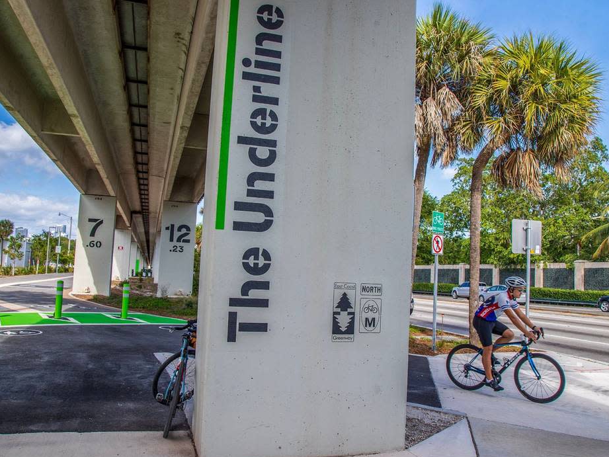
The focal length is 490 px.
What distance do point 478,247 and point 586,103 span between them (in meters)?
4.07

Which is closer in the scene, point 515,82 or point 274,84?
point 274,84

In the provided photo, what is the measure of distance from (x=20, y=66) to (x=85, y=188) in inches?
500

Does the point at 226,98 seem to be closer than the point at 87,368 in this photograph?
Yes

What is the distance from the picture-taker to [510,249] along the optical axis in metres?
41.3

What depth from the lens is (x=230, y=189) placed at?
4310 millimetres

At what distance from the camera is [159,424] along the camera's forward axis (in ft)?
17.0

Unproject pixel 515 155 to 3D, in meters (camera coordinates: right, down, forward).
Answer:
(5.03, -1.73, 11.82)

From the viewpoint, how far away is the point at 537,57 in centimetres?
1121

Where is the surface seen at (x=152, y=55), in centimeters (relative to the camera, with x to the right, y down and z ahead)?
(-303, -343, 983)

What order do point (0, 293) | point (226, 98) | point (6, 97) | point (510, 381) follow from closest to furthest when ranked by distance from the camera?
point (226, 98)
point (510, 381)
point (6, 97)
point (0, 293)

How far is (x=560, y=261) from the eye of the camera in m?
45.2

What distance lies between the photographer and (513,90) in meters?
11.8

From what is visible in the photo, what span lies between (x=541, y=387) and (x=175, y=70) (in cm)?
906

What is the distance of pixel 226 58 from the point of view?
4.35 m

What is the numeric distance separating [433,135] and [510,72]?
2.22 m

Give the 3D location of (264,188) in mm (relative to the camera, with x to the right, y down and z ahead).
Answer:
(-353, -352, 4385)

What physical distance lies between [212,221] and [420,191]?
10.1 metres

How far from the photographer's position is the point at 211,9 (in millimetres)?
5822

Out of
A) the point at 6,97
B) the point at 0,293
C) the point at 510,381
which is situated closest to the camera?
the point at 510,381

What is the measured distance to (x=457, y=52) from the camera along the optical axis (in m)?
12.4

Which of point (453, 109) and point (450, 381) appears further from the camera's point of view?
point (453, 109)

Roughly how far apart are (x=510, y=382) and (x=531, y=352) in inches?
55.3
